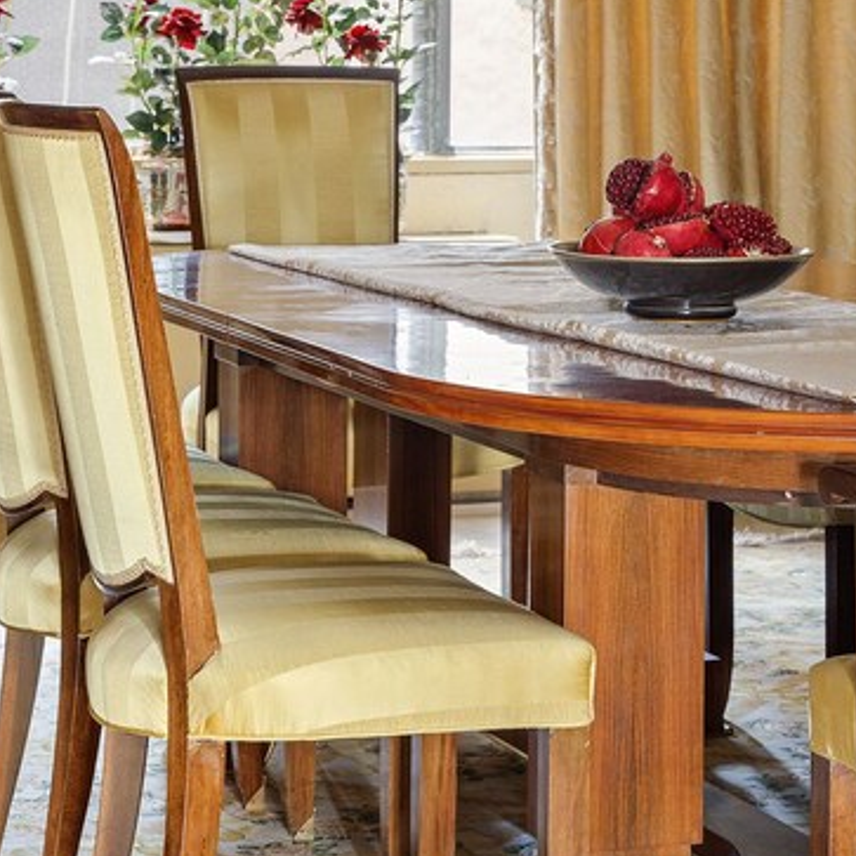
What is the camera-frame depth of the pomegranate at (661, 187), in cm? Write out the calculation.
Edge pixels: (662, 154), (662, 226)
True size across the line of sight ≈ 9.1 cm
Size in the image = 226 − 154 = 72 px
Focal length ≈ 2520 px
Depth = focal length × true size / size in the image = 2520 × 9.1 / 72 = 318.5 cm
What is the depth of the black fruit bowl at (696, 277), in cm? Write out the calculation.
Edge pixels: (553, 253), (809, 259)
True size across the line of sight ≈ 32.3 cm
Size in the image = √((809 − 553)² + (259 − 253)²) = 256 px
Depth = focal length × true size / size in the image = 2520 × 32.3 / 256 = 318.0 cm
